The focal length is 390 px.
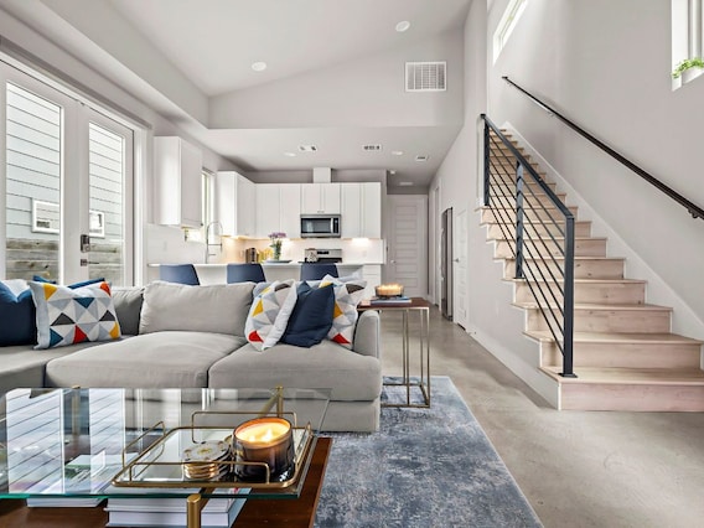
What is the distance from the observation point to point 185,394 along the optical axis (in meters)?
1.45

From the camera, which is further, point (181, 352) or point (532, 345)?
point (532, 345)

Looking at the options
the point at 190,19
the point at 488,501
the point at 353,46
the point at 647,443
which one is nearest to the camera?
the point at 488,501

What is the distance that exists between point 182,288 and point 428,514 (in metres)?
2.19

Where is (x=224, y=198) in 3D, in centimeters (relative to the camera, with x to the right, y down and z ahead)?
(-203, -105, 641)

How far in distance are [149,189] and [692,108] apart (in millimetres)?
5064

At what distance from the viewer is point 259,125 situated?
548 centimetres

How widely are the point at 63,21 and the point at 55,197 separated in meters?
1.34

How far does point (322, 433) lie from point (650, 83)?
139 inches

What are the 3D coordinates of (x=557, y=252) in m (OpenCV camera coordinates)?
(1.97, -0.11, 3.70)

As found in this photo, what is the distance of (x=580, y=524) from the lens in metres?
1.34

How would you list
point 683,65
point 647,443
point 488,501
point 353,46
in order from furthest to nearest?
1. point 353,46
2. point 683,65
3. point 647,443
4. point 488,501

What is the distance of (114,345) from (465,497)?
1.99 metres

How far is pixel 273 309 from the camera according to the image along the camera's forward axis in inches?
93.5

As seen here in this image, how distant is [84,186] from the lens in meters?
3.71

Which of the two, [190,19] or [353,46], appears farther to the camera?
[353,46]

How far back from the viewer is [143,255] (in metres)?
4.51

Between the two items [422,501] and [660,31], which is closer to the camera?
[422,501]

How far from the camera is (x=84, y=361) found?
208 centimetres

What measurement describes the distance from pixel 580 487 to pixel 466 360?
2.15 m

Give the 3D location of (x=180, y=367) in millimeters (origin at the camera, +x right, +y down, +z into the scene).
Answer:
(-863, 522, 2020)

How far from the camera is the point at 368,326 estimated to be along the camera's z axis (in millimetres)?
2312

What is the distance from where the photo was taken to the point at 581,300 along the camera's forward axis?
10.6 feet
